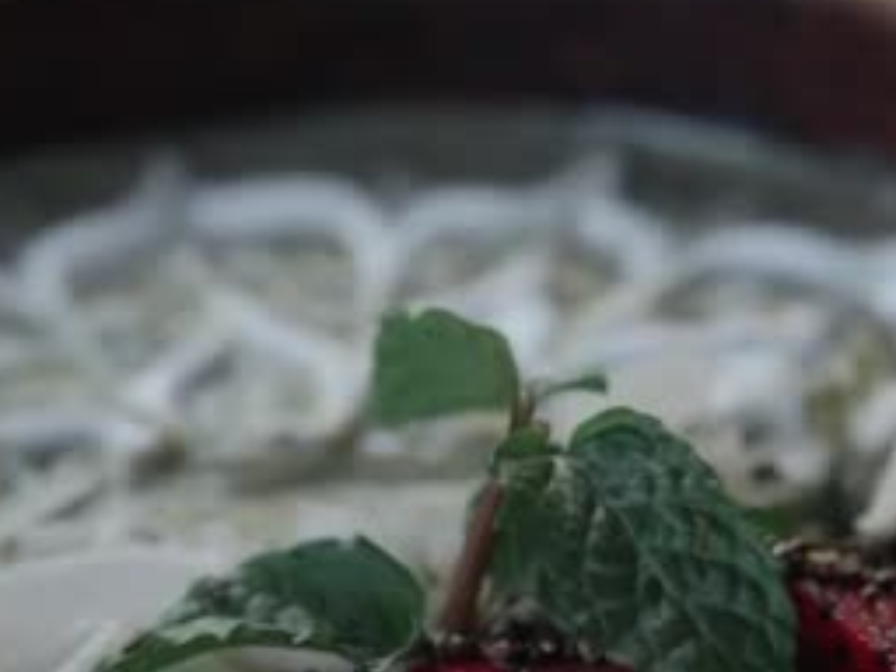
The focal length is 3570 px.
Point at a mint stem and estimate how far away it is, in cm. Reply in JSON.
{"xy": [477, 540], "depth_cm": 27.7}
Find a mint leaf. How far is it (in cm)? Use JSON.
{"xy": [274, 617], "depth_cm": 27.3}
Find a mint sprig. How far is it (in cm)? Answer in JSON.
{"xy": [523, 547], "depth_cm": 27.3}
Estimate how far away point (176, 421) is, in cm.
33.5
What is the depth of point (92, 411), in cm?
33.7
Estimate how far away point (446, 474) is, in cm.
32.8
